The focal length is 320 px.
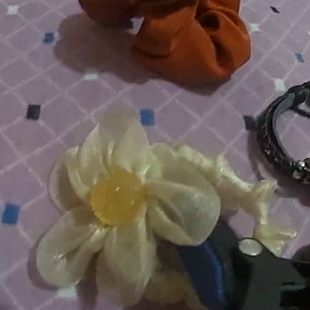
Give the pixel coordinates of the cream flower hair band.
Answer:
(125, 223)

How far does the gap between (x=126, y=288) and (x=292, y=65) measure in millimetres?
165

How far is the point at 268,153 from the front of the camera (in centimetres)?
14.7

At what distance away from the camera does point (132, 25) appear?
179 millimetres

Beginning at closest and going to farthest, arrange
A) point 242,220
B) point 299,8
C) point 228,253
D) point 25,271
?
1. point 228,253
2. point 25,271
3. point 242,220
4. point 299,8

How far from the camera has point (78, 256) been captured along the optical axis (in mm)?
105

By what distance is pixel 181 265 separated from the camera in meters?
0.109

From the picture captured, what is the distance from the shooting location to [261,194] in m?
0.114

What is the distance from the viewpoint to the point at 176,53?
0.154 metres

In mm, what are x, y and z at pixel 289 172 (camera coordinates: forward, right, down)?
(142, 63, 10)

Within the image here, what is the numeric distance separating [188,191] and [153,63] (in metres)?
0.086

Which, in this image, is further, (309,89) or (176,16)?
(309,89)

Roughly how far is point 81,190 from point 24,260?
0.115ft

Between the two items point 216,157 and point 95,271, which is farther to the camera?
point 216,157

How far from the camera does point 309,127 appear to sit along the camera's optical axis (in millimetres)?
167

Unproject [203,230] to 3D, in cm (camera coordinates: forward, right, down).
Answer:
(9.1, 1.5, 2.2)

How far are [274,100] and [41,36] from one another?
13.4cm

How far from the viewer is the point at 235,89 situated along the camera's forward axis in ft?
0.559
